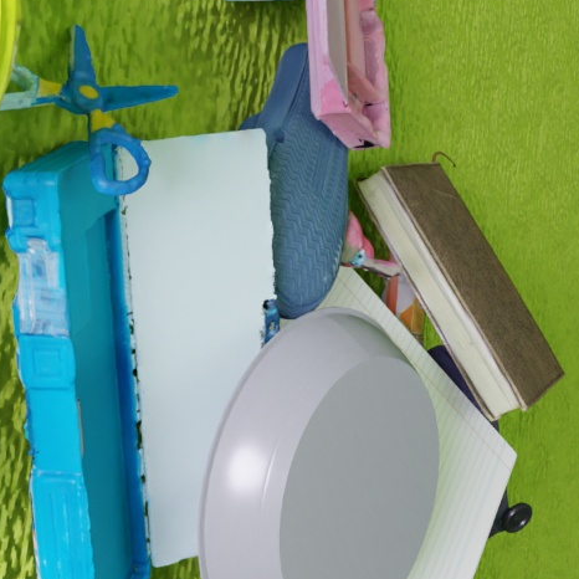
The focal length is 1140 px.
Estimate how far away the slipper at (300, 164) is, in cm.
72.9
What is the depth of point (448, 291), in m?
0.907
